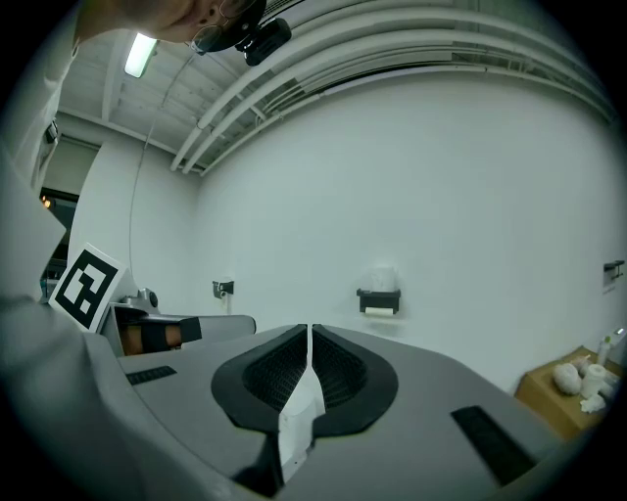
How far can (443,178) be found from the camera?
1.589ft

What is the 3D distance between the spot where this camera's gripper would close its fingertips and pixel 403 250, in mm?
582

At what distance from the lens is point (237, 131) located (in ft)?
4.495

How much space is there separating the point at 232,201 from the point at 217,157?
113.1 centimetres

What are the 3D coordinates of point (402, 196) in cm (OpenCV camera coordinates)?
(39.0, -23.7, 57.0)

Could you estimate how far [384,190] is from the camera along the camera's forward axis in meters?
0.610

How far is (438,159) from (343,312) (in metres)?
0.841

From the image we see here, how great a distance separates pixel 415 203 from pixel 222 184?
1.667 metres

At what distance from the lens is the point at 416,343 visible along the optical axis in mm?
468

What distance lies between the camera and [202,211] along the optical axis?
4.920 feet

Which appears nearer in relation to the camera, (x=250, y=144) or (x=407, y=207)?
(x=407, y=207)

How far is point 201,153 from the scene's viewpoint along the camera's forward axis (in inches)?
48.20

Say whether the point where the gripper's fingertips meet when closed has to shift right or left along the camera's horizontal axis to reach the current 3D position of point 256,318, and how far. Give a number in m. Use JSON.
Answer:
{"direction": "left", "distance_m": 0.360}

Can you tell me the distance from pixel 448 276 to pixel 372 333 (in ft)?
1.263

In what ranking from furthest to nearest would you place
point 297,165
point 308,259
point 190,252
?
1. point 190,252
2. point 297,165
3. point 308,259

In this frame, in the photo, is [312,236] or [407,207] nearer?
[407,207]

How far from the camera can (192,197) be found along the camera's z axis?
5.339 ft

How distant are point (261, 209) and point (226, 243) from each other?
0.447 metres

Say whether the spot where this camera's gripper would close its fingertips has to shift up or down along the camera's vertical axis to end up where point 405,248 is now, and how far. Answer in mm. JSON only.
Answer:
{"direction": "up", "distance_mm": 61}

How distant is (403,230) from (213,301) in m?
1.520

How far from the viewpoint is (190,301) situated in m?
1.438

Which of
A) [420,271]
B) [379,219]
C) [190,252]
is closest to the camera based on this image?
[420,271]

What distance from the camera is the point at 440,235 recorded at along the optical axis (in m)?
0.482

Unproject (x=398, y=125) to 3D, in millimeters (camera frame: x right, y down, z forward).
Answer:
(461, -674, 594)

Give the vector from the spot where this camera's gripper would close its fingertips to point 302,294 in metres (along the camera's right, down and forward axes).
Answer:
(-0.048, 0.174, 0.636)

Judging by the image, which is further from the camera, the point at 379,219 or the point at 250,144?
the point at 250,144

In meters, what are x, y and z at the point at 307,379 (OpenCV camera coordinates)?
(-0.029, 0.640, 0.596)
